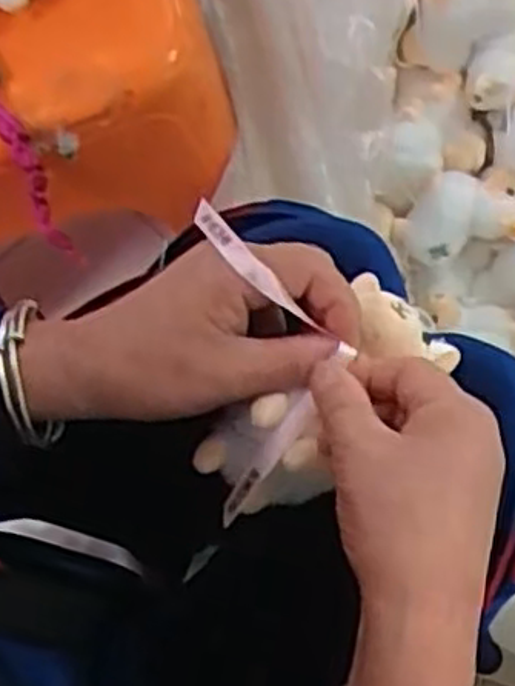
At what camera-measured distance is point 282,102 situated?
2.582 feet

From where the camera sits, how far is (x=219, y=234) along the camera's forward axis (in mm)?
438

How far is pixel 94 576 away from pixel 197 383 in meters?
0.148

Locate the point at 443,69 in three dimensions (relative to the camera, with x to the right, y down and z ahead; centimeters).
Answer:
(16.4, -23.6, 87.7)

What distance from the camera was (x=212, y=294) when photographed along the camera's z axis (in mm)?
422

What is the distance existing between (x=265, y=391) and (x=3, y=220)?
0.328 m

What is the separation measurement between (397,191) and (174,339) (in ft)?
1.620

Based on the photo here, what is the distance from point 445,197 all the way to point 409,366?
1.584ft

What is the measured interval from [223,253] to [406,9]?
513mm

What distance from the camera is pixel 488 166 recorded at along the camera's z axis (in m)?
0.924

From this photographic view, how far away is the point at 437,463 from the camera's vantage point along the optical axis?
377 millimetres

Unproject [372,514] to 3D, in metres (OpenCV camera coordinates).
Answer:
(0.044, 0.066, 0.372)

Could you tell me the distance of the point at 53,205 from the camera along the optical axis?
0.740 m

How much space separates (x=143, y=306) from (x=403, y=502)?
0.144 metres

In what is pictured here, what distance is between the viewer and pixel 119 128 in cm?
70.1

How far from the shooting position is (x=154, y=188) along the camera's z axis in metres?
0.747

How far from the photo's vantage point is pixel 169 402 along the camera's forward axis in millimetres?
435

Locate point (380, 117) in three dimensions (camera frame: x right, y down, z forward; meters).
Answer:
(0.093, -0.167, 0.753)
